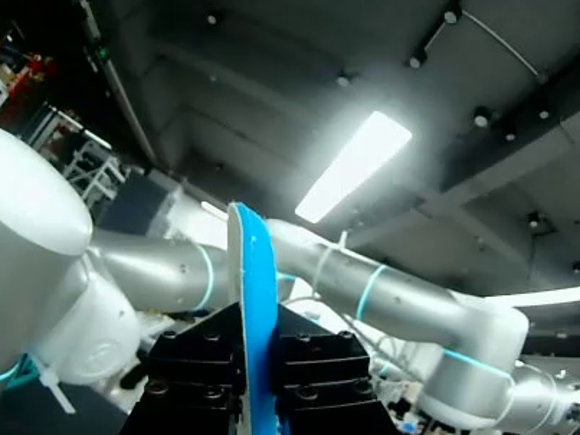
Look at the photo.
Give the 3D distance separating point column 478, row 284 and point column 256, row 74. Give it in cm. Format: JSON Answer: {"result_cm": 430}
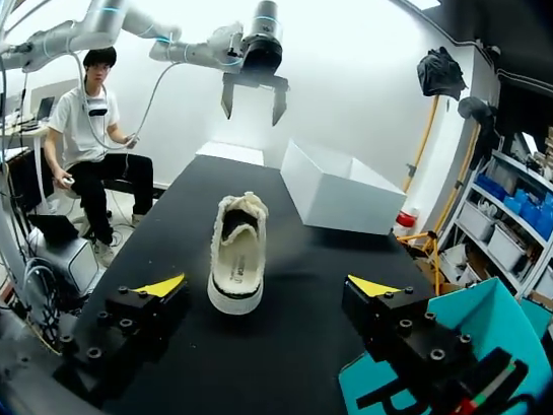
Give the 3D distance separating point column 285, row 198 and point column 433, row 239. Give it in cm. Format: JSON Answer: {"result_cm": 184}
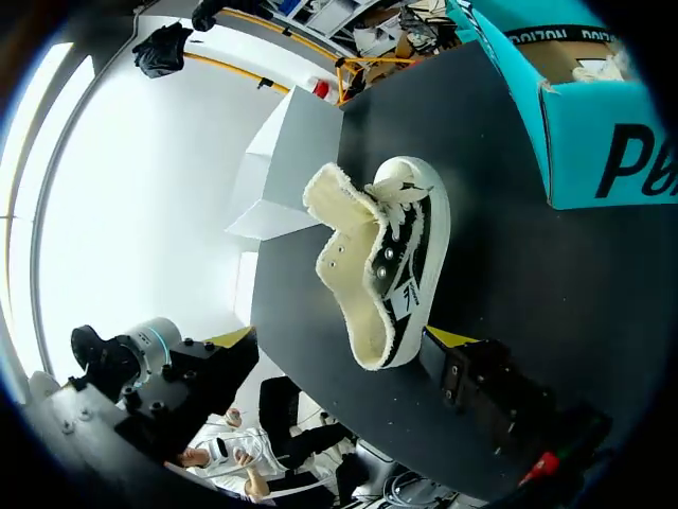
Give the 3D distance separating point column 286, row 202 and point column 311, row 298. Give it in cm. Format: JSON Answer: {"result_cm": 19}
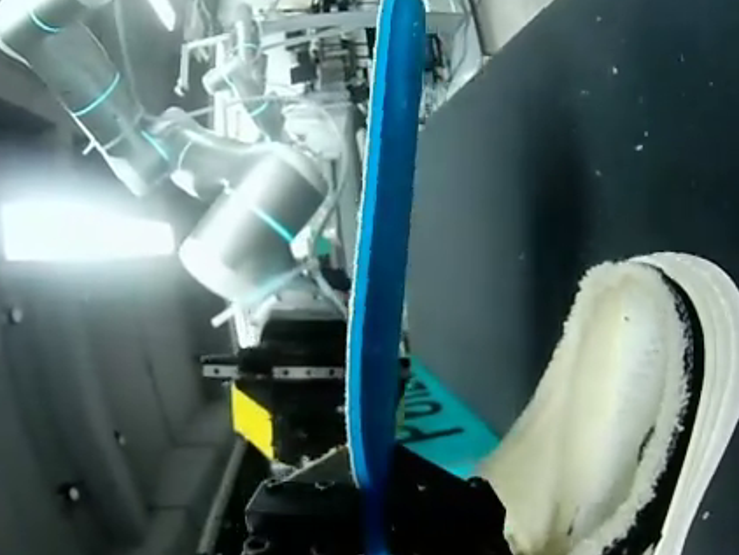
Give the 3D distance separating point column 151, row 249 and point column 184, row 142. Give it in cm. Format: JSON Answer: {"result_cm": 275}
